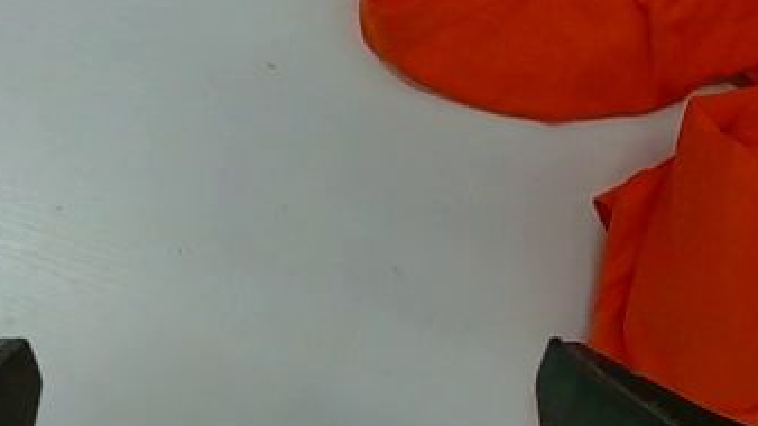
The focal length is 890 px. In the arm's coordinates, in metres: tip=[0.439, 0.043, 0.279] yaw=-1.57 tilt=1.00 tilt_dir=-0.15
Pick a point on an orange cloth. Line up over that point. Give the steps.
Orange cloth: pixel (575, 10)
Spot straight below the gripper: (158, 355)
Error right in the image ~ 0.214 m
Error up in the image ~ 0.181 m
Image right, in the arm's axes = (cos(yaw), sin(yaw)) = (cos(-1.57), sin(-1.57)) = (0.001, -1.000)
Image up, in the arm's axes = (-sin(yaw), cos(yaw)) = (1.000, 0.001)
Move = error right * image right + error up * image up = 0.214 * (0.001, -1.000) + 0.181 * (1.000, 0.001) = (0.181, -0.214) m
Goal = tip + move = (0.439, 0.043) + (0.181, -0.214) = (0.620, -0.171) m
Distance to move = sqrt(0.181**2 + (-0.214)**2) = 0.280 m
Lined up before moving (within 0.02 m)? 0.280 >= 0.02, so no
